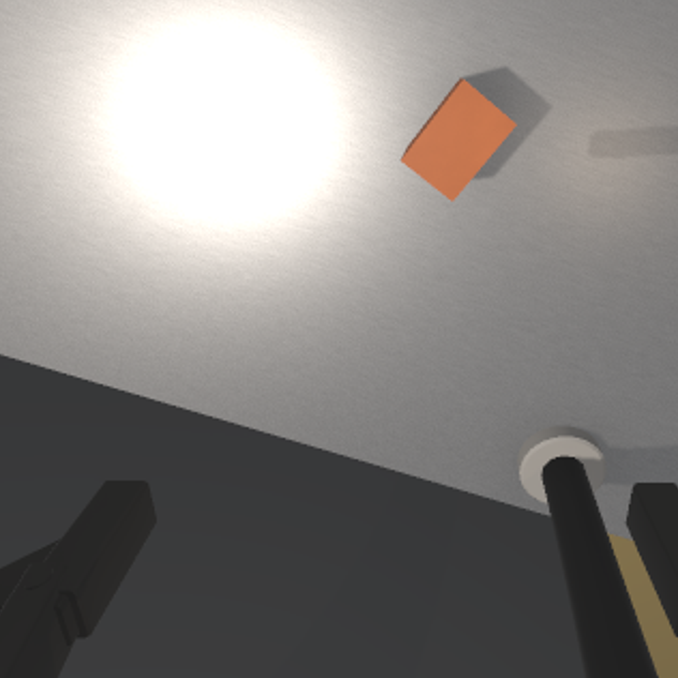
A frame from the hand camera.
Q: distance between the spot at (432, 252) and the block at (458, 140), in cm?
13.4
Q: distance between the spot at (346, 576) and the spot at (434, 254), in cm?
40.1
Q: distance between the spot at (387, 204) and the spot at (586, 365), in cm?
25.5
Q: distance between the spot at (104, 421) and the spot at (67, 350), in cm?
20.2
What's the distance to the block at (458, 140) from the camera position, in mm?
346
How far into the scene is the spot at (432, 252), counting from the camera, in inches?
18.3
